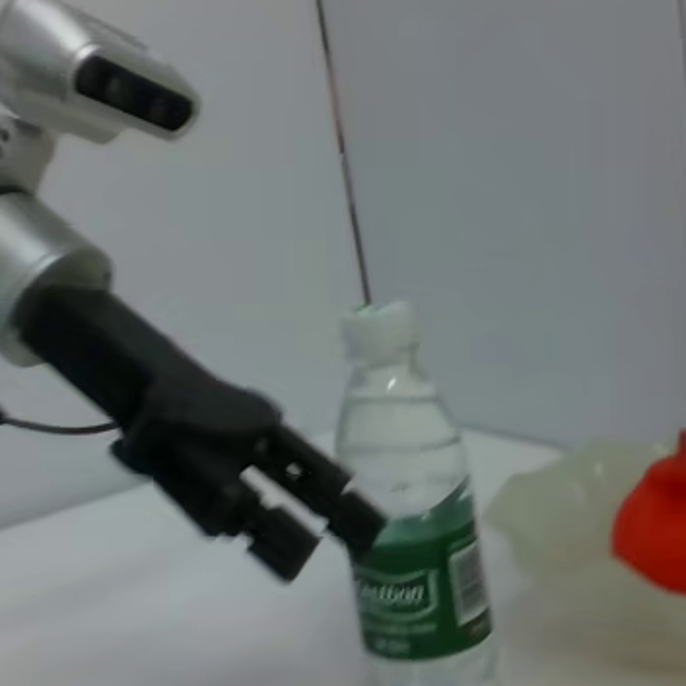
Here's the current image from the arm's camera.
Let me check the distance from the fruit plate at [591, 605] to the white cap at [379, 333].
About 15.5 centimeters, straight-line.
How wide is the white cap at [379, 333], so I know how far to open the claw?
Approximately 3.1 centimeters.
